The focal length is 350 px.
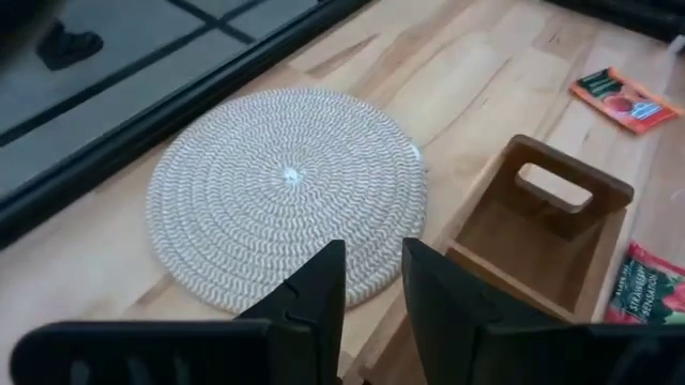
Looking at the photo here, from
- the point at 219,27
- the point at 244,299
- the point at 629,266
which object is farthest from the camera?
the point at 219,27

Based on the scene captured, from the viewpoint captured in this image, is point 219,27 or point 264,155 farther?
point 219,27

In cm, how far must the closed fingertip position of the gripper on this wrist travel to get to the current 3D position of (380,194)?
13.7

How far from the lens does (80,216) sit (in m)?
0.233

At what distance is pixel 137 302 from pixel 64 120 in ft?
5.213

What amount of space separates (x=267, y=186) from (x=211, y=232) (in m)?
0.048

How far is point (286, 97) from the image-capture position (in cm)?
29.7

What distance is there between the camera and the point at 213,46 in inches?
66.19

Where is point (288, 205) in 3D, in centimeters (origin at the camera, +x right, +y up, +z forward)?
(-3.8, -0.7, 23.6)

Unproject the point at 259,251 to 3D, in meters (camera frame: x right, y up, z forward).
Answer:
(-0.053, -0.035, 0.216)

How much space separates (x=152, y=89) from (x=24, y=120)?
19.37 inches

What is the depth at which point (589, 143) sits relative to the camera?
0.944 feet

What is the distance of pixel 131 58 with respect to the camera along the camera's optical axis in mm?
1612

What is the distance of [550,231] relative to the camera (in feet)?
0.754

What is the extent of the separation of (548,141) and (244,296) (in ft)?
0.870

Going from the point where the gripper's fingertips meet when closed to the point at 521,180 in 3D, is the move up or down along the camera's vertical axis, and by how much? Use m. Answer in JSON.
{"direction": "up", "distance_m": 0.029}

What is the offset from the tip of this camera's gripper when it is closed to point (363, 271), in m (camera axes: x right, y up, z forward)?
(0.001, -0.027, 0.102)

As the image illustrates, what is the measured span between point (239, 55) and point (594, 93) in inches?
12.97

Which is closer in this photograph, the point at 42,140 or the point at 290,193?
the point at 290,193

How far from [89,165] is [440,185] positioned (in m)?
0.251

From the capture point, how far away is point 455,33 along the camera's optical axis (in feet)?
1.226

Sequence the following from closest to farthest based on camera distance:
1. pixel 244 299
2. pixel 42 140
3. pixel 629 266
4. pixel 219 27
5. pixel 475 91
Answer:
pixel 244 299, pixel 629 266, pixel 475 91, pixel 42 140, pixel 219 27

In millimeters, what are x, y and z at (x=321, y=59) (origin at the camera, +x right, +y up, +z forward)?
(-23, 134, 341)

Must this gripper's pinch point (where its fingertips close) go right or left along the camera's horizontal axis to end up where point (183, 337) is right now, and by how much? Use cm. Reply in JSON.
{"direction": "left", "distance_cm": 2.6}

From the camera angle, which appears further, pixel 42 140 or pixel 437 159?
pixel 42 140

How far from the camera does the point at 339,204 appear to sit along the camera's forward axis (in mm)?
238

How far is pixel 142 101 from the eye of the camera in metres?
1.448
